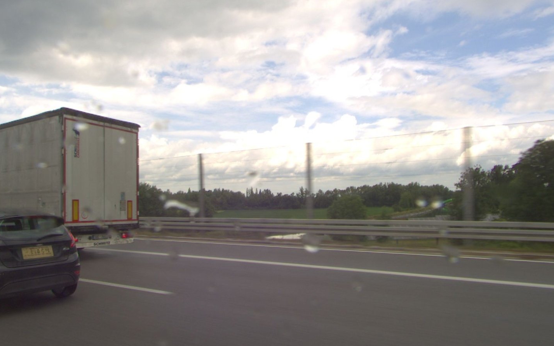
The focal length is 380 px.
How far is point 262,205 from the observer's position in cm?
1758

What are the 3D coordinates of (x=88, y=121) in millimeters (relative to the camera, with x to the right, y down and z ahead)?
(-4732, -1233, 9406)

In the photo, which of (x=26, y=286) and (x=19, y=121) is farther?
(x=19, y=121)

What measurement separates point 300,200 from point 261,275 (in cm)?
859

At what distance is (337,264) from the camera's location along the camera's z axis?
9.74 m

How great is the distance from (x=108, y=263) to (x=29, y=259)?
3.33ft

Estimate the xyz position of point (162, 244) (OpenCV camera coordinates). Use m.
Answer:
(-4.69, 2.79, 15.12)

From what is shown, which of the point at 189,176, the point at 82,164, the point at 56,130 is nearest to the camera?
the point at 82,164

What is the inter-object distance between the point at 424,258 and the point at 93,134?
9.54m

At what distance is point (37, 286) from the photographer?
412 centimetres

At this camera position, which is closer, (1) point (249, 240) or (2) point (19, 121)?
(2) point (19, 121)

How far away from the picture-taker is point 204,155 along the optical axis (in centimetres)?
1935

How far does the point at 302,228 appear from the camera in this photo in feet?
49.2

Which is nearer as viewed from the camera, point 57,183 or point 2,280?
point 2,280

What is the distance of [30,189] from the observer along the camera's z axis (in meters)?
10.5

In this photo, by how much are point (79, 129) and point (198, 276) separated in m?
4.73

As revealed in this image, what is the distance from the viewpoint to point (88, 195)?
9225mm

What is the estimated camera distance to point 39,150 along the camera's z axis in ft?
34.1

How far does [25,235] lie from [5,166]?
882 cm

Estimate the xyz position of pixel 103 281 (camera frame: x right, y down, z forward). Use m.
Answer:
(-2.25, 1.36, 4.75)

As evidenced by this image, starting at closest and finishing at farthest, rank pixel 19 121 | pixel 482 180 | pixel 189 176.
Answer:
pixel 19 121 → pixel 482 180 → pixel 189 176

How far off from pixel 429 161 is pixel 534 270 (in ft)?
19.1

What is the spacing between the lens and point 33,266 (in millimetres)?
4168
